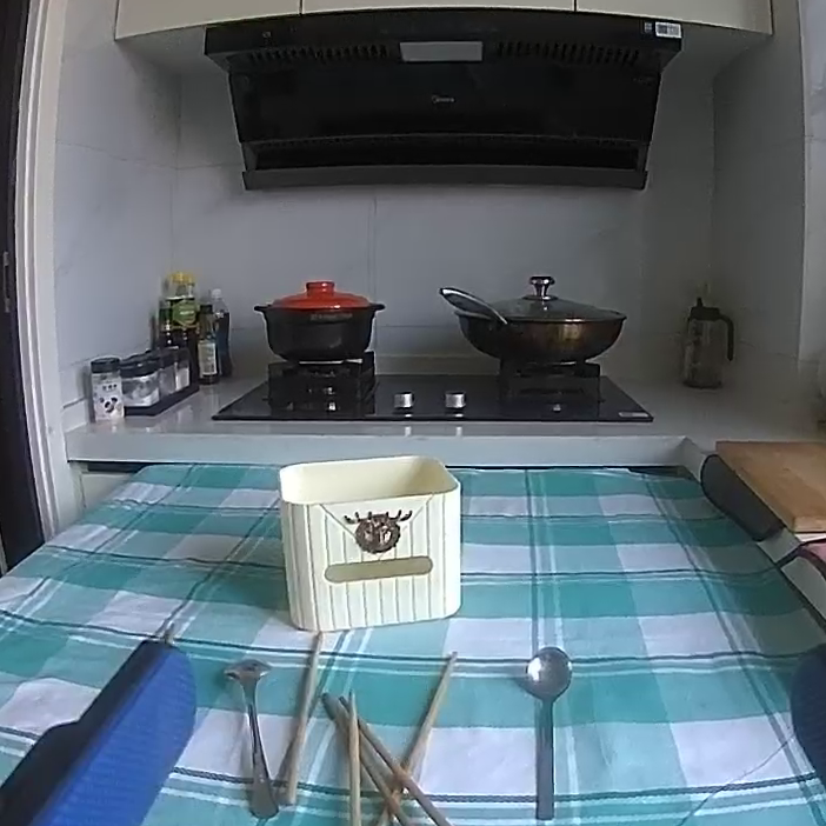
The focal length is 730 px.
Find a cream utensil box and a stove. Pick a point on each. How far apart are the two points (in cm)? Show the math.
Cream utensil box: pixel (370, 533), depth ≈ 62.3 cm
Stove: pixel (304, 390), depth ≈ 132.9 cm
Gap in the image plane ≈ 29.6 cm
Depth gap = 132.9 - 62.3 = 70.6 cm
Straight-line distance = √(gap in the image plane² + depth gap²) = √(29.6² + 70.6²) = 76.6 cm
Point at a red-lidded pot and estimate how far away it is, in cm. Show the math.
Position in the image: (311, 326)
Edges: (265, 321), (372, 321)
Apparent size = 372 - 265 = 107 px
Actual size ≈ 20.7 cm
Distance = focal length × actual size / apparent size = 730 × 20.7 / 107 = 141.2 cm
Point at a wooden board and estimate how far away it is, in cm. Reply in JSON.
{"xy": [820, 486], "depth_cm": 79.5}
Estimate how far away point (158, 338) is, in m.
1.469
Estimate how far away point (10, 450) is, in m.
1.022
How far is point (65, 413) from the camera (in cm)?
108.6
